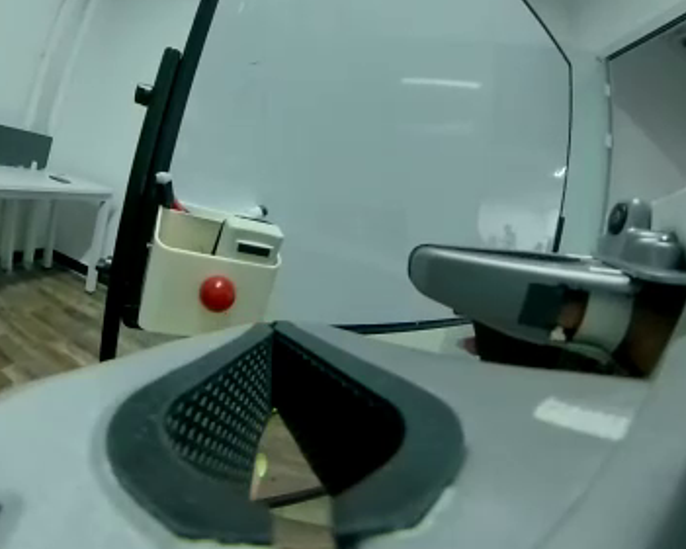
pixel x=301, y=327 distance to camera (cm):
11.1
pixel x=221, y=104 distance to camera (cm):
27.1
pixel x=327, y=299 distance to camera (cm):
45.0
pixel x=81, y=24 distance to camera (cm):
102.7
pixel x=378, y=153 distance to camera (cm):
41.5
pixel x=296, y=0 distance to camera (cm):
26.8
